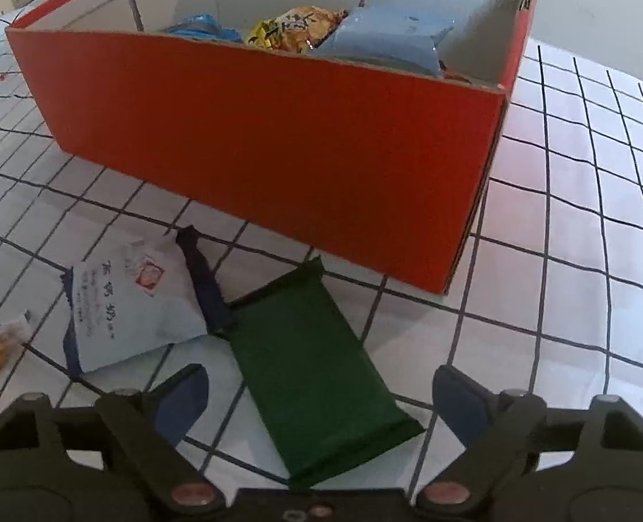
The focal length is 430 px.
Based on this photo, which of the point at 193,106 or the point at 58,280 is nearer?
the point at 193,106

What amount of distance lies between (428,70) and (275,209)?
3.71 inches

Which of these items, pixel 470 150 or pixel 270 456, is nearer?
pixel 470 150

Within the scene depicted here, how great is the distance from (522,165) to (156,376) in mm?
238

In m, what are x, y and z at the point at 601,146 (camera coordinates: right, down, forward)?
(0.205, -0.086, 0.258)

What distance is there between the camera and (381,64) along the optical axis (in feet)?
0.575

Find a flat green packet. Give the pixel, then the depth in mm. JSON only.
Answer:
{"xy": [314, 374], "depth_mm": 161}

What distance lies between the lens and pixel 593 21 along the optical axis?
30.94 inches

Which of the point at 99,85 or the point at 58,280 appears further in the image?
the point at 58,280

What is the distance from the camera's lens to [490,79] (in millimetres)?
293

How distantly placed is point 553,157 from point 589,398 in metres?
0.163

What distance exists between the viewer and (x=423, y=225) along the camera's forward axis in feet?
0.512

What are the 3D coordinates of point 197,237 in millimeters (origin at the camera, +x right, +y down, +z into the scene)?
(-64, -12, 215)

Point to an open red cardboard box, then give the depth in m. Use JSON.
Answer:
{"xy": [274, 138], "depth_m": 0.153}

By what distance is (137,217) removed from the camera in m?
0.226

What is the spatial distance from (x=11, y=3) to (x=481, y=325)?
0.856 m

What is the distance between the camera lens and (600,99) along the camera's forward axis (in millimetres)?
298

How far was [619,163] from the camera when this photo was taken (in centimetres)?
24.8

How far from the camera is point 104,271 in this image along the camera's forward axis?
0.184 m
